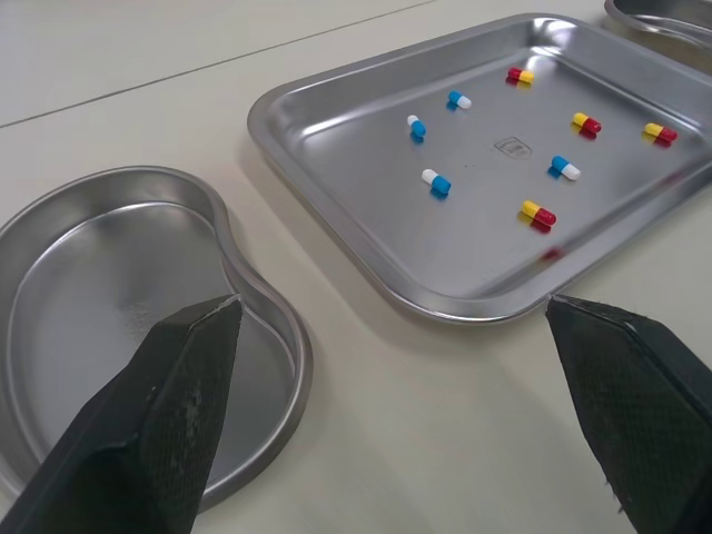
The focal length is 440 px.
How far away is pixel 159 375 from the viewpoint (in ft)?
0.21

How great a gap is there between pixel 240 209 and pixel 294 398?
126mm

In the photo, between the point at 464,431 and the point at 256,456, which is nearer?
the point at 256,456

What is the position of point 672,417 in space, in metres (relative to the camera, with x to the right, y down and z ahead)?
(0.046, 0.022, 0.063)

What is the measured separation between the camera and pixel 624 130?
0.31 meters

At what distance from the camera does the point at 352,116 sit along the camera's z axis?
305 millimetres

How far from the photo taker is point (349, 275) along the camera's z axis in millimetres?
217

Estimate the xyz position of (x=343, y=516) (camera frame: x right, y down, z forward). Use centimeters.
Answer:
(-0.5, 8.7, 15.4)

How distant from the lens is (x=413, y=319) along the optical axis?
202mm

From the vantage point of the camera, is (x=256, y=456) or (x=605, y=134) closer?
(x=256, y=456)

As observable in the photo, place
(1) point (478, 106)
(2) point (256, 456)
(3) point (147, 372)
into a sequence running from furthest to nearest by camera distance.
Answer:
(1) point (478, 106), (2) point (256, 456), (3) point (147, 372)

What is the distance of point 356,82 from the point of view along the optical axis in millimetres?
302

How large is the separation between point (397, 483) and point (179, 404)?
11.9 centimetres

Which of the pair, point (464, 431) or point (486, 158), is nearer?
point (464, 431)

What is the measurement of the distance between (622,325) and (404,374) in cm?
11.8

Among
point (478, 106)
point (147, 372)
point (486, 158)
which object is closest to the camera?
point (147, 372)

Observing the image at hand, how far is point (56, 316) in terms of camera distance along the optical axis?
197 millimetres

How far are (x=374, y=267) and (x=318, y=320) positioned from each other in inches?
1.42

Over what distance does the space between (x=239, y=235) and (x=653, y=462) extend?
202 mm

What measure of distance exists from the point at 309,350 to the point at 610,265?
167 millimetres

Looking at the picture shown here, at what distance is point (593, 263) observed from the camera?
7.79 inches

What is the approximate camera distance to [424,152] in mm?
284

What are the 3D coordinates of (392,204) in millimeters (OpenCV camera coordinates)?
(19, -37, 251)
